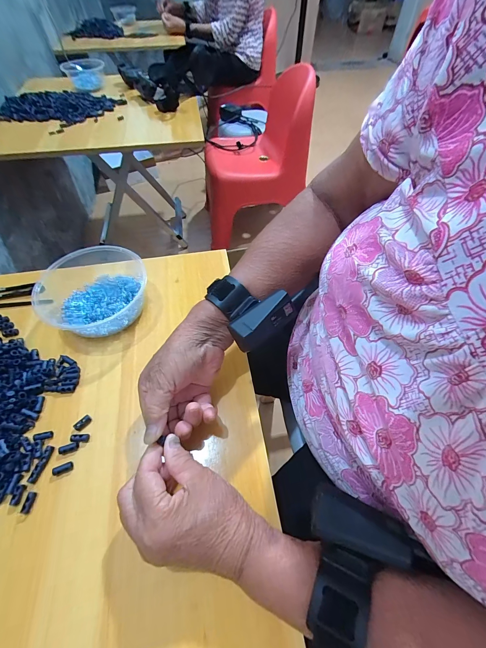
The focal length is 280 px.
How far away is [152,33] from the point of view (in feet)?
4.149

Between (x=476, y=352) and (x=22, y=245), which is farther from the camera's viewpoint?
(x=22, y=245)

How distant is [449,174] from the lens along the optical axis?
0.155m

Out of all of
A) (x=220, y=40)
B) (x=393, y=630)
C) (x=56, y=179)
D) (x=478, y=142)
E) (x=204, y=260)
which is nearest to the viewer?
(x=478, y=142)

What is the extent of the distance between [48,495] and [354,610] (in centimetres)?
29.1

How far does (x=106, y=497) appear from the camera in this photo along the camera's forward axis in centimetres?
28.3

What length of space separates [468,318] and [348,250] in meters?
0.095

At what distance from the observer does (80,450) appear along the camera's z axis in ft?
1.001

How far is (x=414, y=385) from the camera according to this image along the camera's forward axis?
179mm

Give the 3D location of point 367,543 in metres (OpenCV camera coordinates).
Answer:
(0.091, 0.160, 0.202)

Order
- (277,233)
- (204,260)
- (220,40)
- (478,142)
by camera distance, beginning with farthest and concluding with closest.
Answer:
(220,40), (204,260), (277,233), (478,142)

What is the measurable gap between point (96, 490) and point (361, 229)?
13.85 inches

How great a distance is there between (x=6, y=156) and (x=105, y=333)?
0.641m

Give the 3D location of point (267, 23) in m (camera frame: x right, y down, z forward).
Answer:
(0.127, -1.558, 1.439)

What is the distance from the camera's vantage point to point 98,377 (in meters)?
0.354

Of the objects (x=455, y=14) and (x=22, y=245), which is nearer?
(x=455, y=14)

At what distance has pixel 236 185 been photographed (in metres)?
1.005

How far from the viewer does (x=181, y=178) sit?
146.5 centimetres

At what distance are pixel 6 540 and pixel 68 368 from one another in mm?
174

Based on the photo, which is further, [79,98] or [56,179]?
[56,179]

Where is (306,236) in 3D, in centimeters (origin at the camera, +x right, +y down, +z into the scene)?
(6.7, -9.4, 29.6)

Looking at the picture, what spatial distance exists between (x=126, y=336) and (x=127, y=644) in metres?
0.299

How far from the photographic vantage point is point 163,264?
1.503 ft
